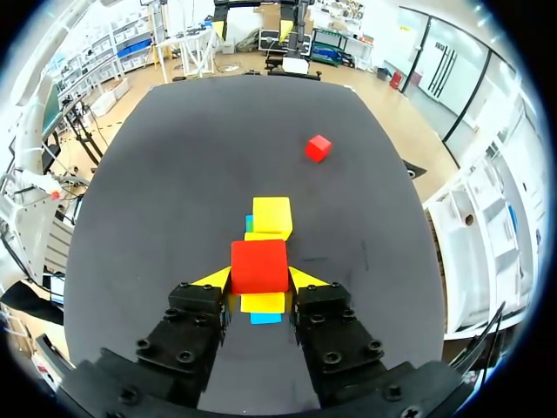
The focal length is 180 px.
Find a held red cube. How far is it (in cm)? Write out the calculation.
Position in the image: (259, 266)
Opposite edges: (230, 268), (287, 266)
Size in pixels = sqrt((287 - 230)**2 + (268 - 266)**2) = 57 px
Real size ~ 3.3 cm
Distance from the camera = focal length * real size / size in pixels = 180 * 3.3 / 57 = 10.4 cm
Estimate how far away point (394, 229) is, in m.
0.24
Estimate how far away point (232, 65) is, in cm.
224.8
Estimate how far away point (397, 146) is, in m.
1.52
